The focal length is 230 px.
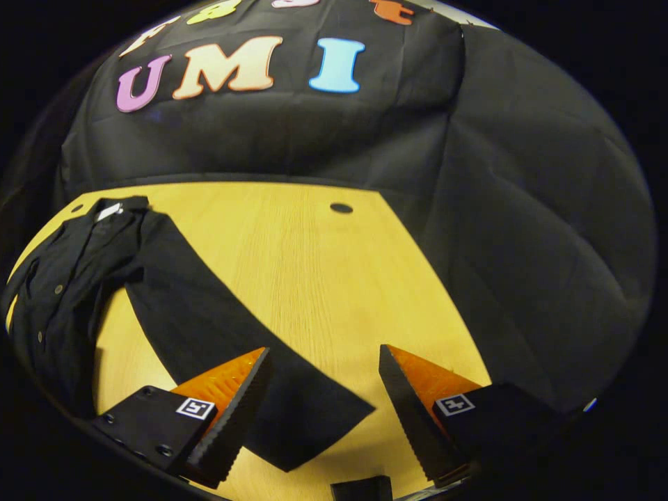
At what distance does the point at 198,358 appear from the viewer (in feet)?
0.568

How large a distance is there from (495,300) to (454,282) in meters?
0.217

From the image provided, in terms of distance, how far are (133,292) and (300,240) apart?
275 mm

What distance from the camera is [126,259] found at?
0.258m

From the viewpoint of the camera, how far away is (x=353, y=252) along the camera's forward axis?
35.5 cm

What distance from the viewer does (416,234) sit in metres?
1.053

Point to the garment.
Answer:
[62, 292]

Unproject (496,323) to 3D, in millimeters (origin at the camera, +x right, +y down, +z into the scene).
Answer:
(582, 271, 621)

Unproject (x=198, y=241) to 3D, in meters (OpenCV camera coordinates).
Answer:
(-0.215, -0.022, 0.323)

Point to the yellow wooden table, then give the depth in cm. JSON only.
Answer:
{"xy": [311, 277], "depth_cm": 29.0}

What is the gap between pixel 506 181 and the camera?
0.570 meters

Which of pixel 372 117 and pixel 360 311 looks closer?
pixel 360 311

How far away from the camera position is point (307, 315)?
9.45 inches

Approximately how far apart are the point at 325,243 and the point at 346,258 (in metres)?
0.046

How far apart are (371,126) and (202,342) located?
2.848ft

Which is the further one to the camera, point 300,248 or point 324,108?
point 324,108

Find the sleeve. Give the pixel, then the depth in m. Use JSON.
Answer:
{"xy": [207, 307], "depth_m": 0.232}

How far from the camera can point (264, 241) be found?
343 mm

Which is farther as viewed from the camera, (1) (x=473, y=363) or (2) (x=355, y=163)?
(2) (x=355, y=163)

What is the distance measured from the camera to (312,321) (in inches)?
9.21
